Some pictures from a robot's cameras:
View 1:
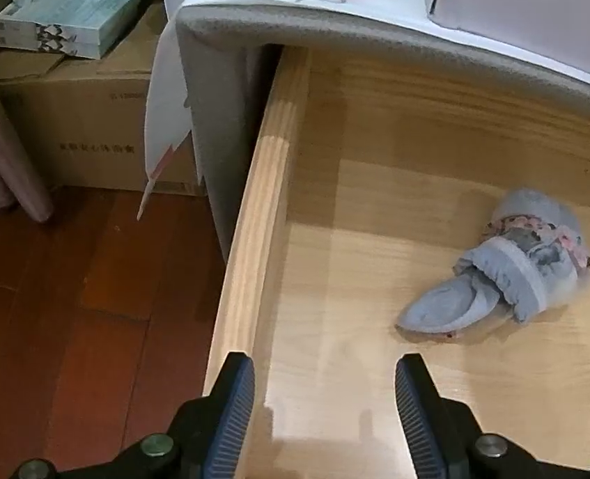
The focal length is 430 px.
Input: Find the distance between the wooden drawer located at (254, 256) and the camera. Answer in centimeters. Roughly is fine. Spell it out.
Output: Seventeen centimetres
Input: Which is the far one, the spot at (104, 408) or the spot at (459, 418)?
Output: The spot at (104, 408)
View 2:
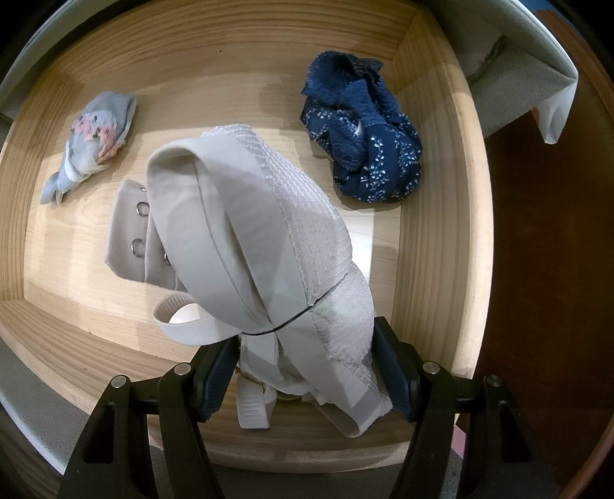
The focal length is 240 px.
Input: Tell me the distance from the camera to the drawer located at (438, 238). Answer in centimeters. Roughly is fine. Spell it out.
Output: Twelve centimetres
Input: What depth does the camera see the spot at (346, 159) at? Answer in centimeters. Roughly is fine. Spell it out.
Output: Twelve centimetres
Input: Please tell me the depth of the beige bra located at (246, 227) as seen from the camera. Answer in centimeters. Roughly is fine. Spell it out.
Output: Six centimetres
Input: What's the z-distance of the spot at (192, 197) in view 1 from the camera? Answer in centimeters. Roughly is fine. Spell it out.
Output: Sixty-five centimetres
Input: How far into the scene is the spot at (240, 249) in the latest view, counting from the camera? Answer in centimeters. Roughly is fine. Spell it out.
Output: Seven centimetres
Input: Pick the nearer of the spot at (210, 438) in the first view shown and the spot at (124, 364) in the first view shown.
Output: The spot at (210, 438) in the first view shown
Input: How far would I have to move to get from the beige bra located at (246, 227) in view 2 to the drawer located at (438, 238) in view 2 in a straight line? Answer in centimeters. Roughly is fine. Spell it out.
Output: Ten centimetres
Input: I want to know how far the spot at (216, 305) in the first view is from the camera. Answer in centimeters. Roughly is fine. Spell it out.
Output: Fifty-eight centimetres
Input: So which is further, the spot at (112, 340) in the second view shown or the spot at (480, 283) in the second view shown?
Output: The spot at (112, 340) in the second view shown
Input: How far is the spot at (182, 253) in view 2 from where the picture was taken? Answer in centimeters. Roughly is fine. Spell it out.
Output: Seven centimetres
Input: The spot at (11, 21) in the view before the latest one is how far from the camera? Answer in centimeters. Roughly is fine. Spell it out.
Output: Forty-three centimetres
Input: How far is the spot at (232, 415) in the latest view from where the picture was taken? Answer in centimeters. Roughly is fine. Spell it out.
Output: Ten centimetres
